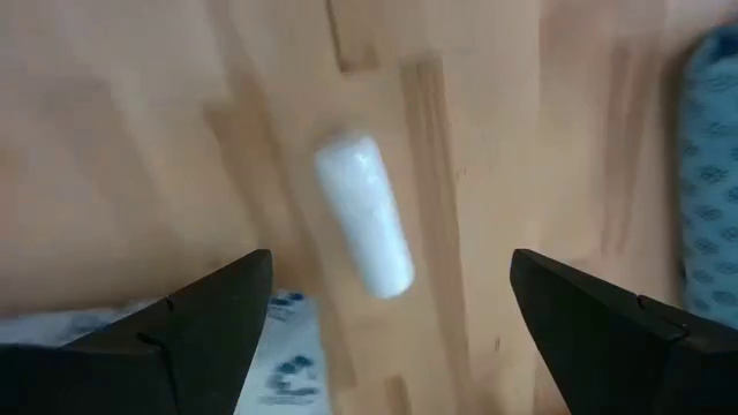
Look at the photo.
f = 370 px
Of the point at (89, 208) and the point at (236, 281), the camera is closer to the point at (236, 281).
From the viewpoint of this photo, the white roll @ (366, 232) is 16.6 centimetres away.
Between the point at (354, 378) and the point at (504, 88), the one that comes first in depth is the point at (504, 88).
